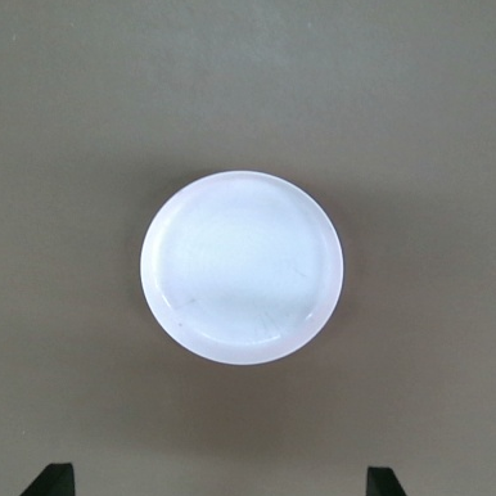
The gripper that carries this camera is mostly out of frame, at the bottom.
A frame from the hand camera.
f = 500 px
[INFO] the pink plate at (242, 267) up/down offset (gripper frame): 2.0 inches up
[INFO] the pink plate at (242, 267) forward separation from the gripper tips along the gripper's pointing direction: 12.4 inches
